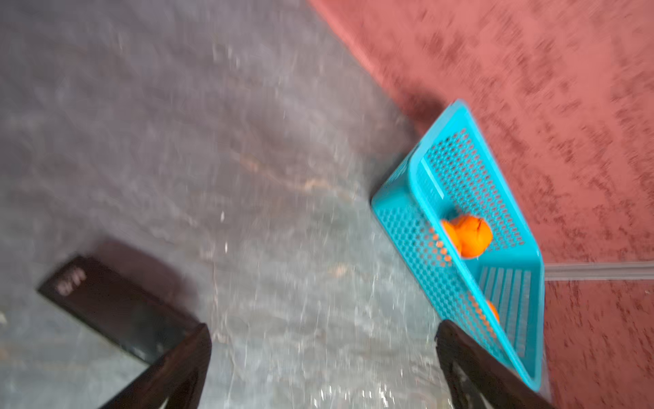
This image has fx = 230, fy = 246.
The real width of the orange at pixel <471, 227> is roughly 0.057 m.
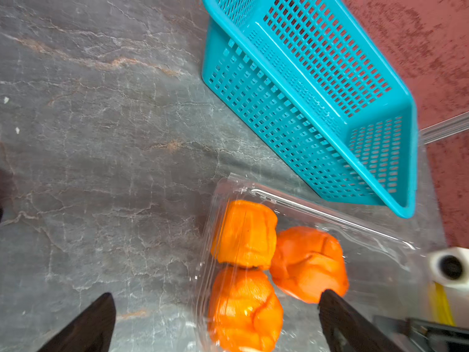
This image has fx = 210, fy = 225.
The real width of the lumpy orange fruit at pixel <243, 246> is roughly 0.057 m.
